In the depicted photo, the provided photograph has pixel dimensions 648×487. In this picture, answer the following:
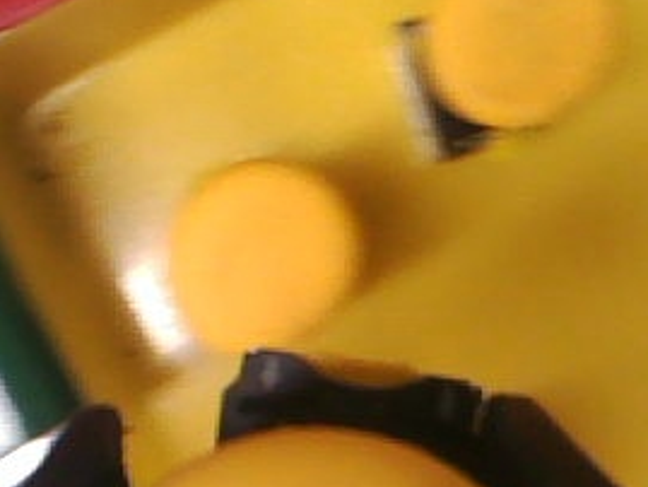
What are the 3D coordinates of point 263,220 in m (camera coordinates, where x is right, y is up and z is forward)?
(-0.011, 0.004, 0.225)

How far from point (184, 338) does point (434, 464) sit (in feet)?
0.69

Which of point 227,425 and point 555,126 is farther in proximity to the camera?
point 555,126

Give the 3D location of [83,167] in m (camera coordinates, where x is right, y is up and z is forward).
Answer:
(-0.061, 0.019, 0.297)

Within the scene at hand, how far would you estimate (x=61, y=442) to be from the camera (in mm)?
105

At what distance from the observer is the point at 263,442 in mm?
93

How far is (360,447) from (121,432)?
0.092 feet

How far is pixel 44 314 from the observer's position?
0.25 metres

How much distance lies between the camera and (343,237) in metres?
0.23

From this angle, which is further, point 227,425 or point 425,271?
point 425,271

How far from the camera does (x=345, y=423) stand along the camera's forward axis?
0.11 m

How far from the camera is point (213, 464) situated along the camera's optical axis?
0.09m

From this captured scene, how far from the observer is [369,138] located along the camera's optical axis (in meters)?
0.30

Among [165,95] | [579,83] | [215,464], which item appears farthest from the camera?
[165,95]

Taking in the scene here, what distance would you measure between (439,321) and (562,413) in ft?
0.12

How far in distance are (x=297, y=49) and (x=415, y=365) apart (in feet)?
0.28

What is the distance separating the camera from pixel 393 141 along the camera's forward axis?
0.30 meters

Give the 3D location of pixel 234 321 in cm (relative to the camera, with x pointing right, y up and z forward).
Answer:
(-1.7, -1.5, 22.4)

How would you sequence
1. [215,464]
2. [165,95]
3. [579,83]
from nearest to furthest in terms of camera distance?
[215,464] < [579,83] < [165,95]

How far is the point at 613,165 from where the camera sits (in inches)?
11.94

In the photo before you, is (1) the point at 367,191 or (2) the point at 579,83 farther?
(1) the point at 367,191

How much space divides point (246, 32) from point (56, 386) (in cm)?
11.0
